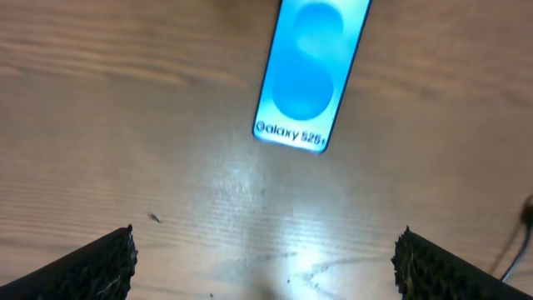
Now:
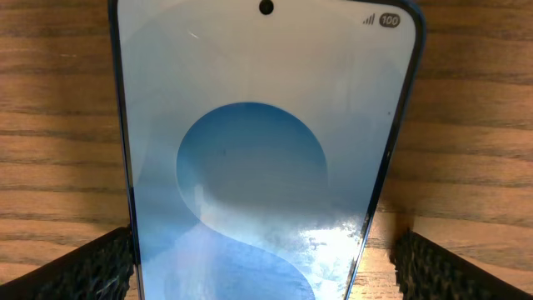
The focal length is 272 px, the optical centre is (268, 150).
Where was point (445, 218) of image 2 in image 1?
[382, 63]
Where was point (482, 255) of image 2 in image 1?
[396, 83]
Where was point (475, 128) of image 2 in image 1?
[392, 26]
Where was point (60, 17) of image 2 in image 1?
out of view
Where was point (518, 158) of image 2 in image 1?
[406, 40]
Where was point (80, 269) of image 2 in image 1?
on the gripper
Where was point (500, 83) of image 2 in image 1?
[399, 10]
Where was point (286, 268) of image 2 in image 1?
[322, 75]
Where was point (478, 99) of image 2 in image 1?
[393, 15]
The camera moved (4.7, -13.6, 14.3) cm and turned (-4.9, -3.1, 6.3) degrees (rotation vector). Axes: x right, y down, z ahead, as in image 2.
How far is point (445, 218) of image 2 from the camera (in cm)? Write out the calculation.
In image 1: (382, 63)
Lens distortion: small
Without the rotation = (382, 63) rotated by (4.9, 3.1, -6.3) degrees = (392, 20)
Disparity in y = 20 − 218 = -198 px
Pixels from centre = 20 − 150 = -130 px
Depth = (focal length × move down − pixels from centre × move ahead) / disparity = (272 × (-13.6) − (-130) × 14.3) / (-198) = (-3699.2 − (-1859)) / (-198) = -1840.2 / (-198) = 9.3 cm
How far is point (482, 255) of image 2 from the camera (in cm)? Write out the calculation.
In image 1: (396, 83)
Lens distortion: small
Without the rotation = (396, 83) rotated by (4.9, 3.1, -6.3) degrees = (408, 40)
Disparity in y = 40 − 255 = -215 px
Pixels from centre = 40 − 150 = -110 px
Depth = (focal length × move down − pixels from centre × move ahead) / disparity = (272 × (-13.6) − (-110) × 14.3) / (-215) = (-3699.2 − (-1573)) / (-215) = -2126.2 / (-215) = 9.9 cm
